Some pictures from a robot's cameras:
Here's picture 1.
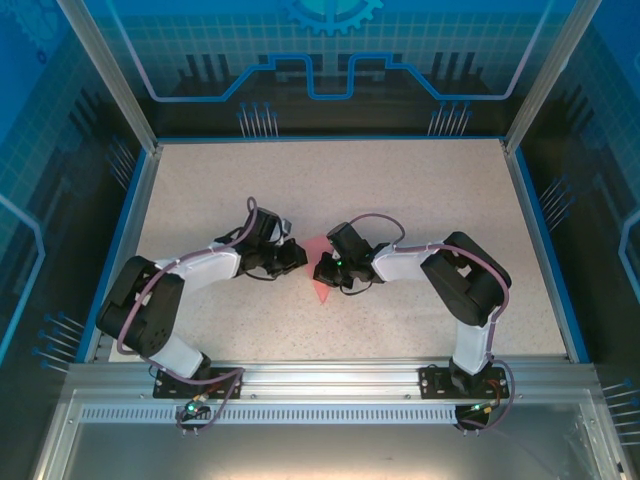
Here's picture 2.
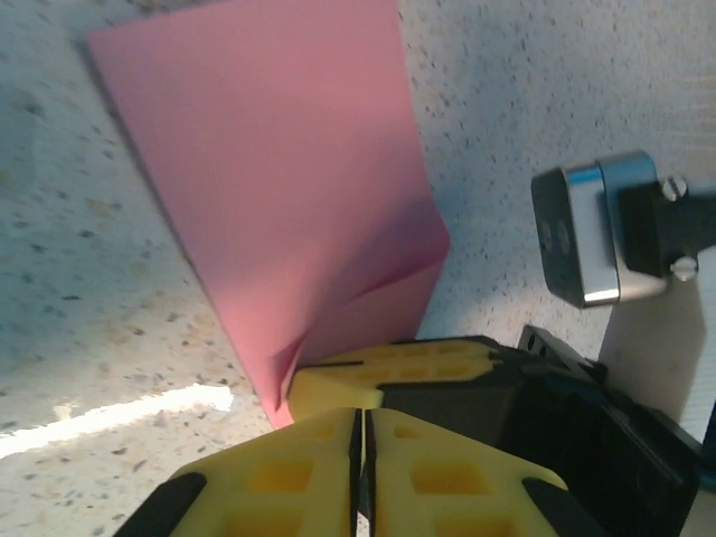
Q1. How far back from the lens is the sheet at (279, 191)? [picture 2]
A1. The image puts the sheet at (279, 191) at a depth of 12.8 cm.

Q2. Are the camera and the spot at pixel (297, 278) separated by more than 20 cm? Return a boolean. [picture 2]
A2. False

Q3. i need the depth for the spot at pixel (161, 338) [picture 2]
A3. The spot at pixel (161, 338) lies at roughly 11.4 cm from the camera.

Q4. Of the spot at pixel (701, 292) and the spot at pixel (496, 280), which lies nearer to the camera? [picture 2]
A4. Comparing the spot at pixel (701, 292) and the spot at pixel (496, 280), the smaller distance from the camera belongs to the spot at pixel (701, 292).

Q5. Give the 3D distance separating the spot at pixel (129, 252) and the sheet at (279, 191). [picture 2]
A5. As the crow flies, the spot at pixel (129, 252) to the sheet at (279, 191) is 4.4 cm.

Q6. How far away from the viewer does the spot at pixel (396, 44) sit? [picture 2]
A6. The z-distance from the camera to the spot at pixel (396, 44) is 14.5 cm.

